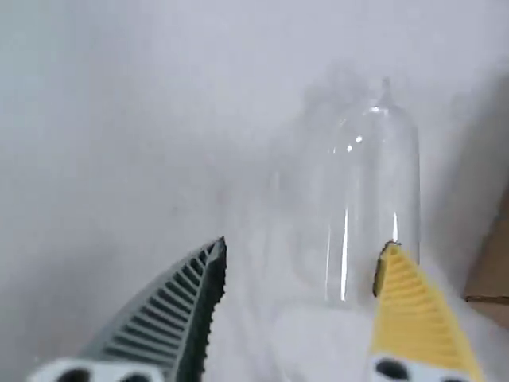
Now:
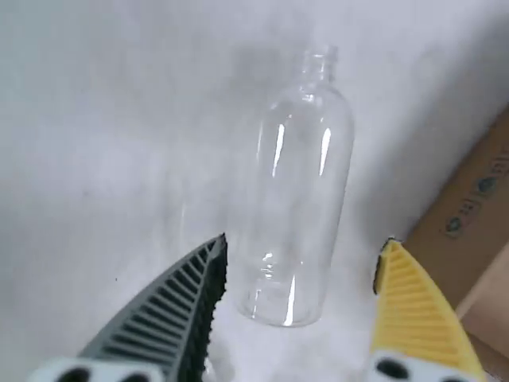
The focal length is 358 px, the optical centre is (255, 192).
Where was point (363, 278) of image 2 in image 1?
[445, 298]
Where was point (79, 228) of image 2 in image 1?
[161, 243]
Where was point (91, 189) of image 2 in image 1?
[175, 206]
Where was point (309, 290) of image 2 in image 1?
hidden
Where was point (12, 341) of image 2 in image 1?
hidden
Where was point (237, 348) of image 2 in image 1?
out of view
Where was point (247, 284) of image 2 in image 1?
[324, 304]
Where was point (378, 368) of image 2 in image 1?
on the gripper
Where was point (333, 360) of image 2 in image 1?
out of view
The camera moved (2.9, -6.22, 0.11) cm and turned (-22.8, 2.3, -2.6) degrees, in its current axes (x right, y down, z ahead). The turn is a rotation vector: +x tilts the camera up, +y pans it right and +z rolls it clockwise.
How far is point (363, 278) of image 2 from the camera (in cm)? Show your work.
Same point in image 1: (445, 298)
Lens distortion: small
Without the rotation = (445, 298) rotated by (22.8, -2.3, 2.6) degrees = (418, 160)
Parallax in y = 160 − 278 = -118 px
Pixels from centre = 160 − 192 = -32 px
Depth = (focal length × move down − pixels from centre × move ahead) ÷ parallax = (358 × (-6.22) − (-32) × 0.11) ÷ (-118) = (-2226.76 − (-3.52)) ÷ (-118) = -2223.24 ÷ (-118) = 18.8 cm
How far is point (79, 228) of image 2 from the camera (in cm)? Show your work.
Same point in image 1: (161, 243)
Lens distortion: small
Without the rotation = (161, 243) rotated by (22.8, -2.3, 2.6) degrees = (144, 93)
Parallax in y = 93 − 228 = -135 px
Pixels from centre = 93 − 192 = -99 px
Depth = (focal length × move down − pixels from centre × move ahead) ÷ parallax = (358 × (-6.22) − (-99) × 0.11) ÷ (-135) = (-2226.76 − (-10.89)) ÷ (-135) = -2215.87 ÷ (-135) = 16.4 cm
